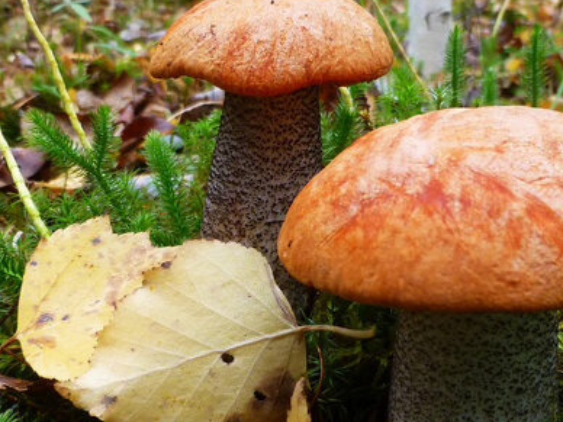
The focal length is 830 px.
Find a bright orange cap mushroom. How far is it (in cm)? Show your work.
Pixel: (274, 39)
Edges: (158, 42), (385, 36)
Size in the image = sqrt((385 - 158)**2 + (42 - 36)**2) = 227 px
Actual size ~ 6.1 cm
Distance = focal length * actual size / size in the image = 830 * 6.1 / 227 = 22.3 cm
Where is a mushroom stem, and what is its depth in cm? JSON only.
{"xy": [462, 398], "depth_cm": 20.7}
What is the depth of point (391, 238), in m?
0.17
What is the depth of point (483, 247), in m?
0.16
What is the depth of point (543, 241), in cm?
16.2
